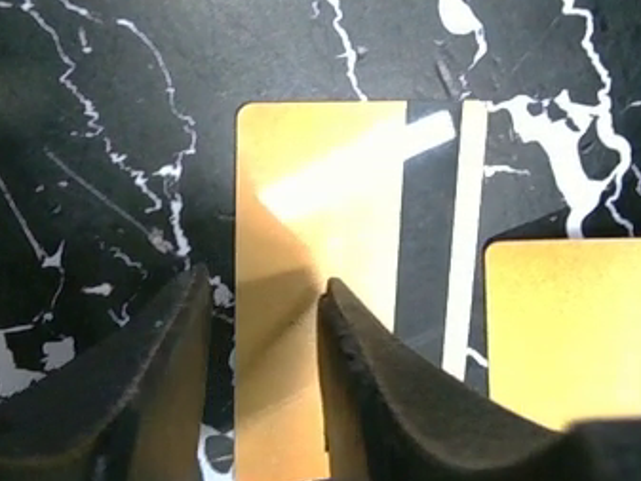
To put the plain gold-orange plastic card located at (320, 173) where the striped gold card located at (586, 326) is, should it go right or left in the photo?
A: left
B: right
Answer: B
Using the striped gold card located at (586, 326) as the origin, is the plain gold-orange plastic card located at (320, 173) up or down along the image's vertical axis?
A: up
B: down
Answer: A
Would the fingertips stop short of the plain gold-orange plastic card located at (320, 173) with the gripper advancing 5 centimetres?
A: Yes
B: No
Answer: B
